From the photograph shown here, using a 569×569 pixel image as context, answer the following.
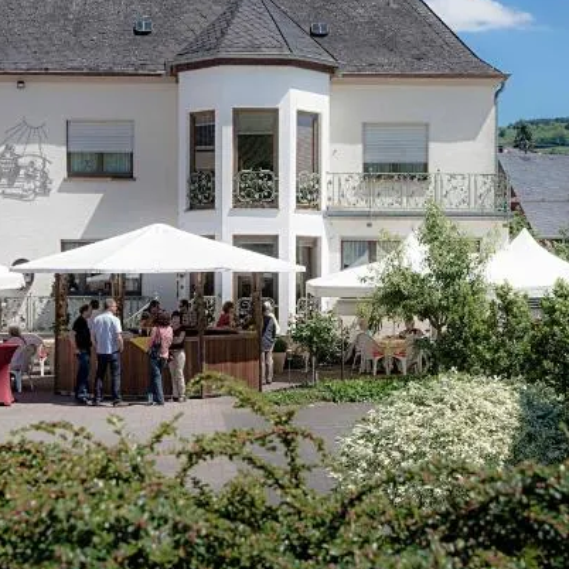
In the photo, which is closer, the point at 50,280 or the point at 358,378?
the point at 358,378

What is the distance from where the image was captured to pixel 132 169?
95.2 feet

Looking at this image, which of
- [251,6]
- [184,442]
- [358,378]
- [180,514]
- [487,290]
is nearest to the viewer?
[180,514]

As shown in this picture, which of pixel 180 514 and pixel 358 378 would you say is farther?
pixel 358 378

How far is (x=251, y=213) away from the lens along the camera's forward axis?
88.4ft

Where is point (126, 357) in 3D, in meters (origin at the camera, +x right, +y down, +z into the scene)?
(-2.76, 1.27, 20.55)

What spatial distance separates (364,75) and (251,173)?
432cm

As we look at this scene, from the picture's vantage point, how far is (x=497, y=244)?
23196 millimetres

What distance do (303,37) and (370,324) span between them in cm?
910

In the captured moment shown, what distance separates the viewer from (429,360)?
16.7m

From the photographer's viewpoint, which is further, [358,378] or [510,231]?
[510,231]

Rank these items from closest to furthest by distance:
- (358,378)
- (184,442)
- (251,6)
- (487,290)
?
(184,442) < (487,290) < (358,378) < (251,6)

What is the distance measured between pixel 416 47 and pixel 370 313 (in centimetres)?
1077

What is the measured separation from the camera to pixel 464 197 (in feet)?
96.3

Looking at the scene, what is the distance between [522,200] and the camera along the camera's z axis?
195 ft

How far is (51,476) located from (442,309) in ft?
44.5

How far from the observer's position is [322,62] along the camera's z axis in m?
27.5

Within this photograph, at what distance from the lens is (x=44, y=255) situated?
28575 millimetres

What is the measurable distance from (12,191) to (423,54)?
10.8m

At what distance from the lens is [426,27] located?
101 ft

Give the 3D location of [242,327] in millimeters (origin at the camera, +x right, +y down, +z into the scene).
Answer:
(-884, 914, 24952)

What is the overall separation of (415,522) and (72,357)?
16.9m

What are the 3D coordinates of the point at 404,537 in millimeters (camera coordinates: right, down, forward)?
(516, 1090, 5079)
